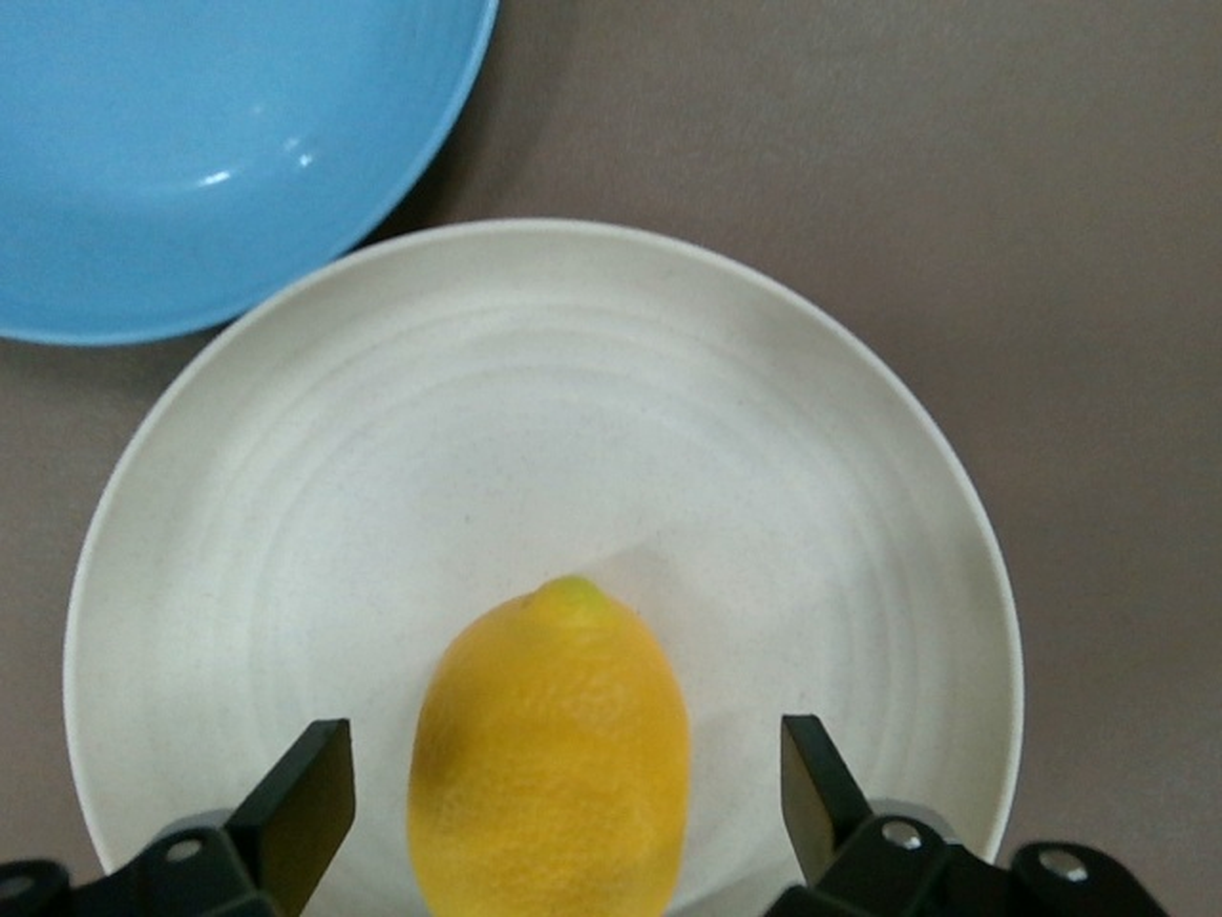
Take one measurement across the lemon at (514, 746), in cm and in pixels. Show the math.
Actual size ≈ 5.9 cm
Opposite edges: (415, 746), (688, 746)
Size in pixels = 688 - 415 = 273 px
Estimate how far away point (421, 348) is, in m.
0.18
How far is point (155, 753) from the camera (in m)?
0.17
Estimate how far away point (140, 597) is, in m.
0.17
